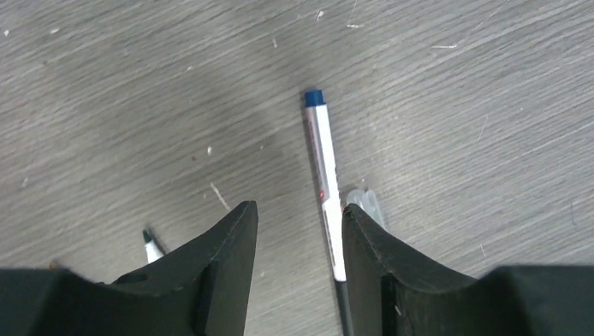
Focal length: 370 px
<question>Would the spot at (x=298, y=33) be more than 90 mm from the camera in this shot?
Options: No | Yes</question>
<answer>Yes</answer>
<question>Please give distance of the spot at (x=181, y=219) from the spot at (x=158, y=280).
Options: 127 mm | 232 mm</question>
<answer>127 mm</answer>
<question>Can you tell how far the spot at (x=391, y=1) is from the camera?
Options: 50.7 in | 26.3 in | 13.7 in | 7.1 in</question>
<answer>7.1 in</answer>
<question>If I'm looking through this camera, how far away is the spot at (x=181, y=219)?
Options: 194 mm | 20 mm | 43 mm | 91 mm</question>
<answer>194 mm</answer>
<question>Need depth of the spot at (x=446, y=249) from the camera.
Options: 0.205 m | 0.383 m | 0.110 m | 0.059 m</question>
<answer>0.205 m</answer>
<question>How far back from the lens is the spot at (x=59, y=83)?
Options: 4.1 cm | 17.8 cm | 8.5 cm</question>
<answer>17.8 cm</answer>
